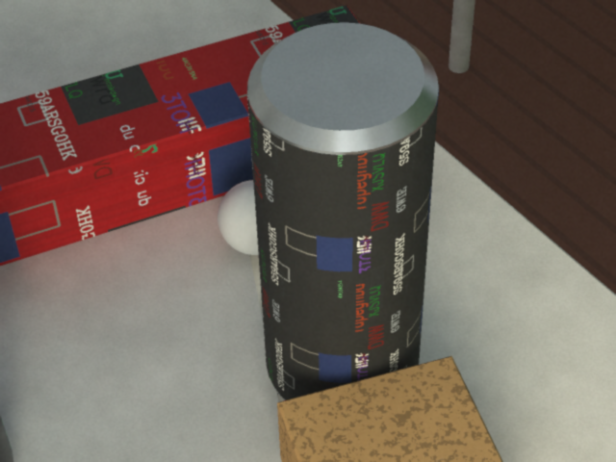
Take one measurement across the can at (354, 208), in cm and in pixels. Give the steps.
Real span ~ 5.1 cm
Opposite edges: (256, 215), (429, 203)
Apparent span = sqrt((429 - 256)**2 + (215 - 203)**2) = 173 px
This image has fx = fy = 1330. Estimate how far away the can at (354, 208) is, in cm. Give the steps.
Distance from the camera = focal length * real span / apparent span = 1330 * 5.1 / 173 = 39.2 cm
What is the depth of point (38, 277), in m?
0.49
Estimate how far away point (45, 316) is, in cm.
48.2
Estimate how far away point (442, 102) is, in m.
1.79
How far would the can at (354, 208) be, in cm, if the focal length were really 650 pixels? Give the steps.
Distance from the camera = focal length * real span / apparent span = 650 * 5.1 / 173 = 19.2 cm
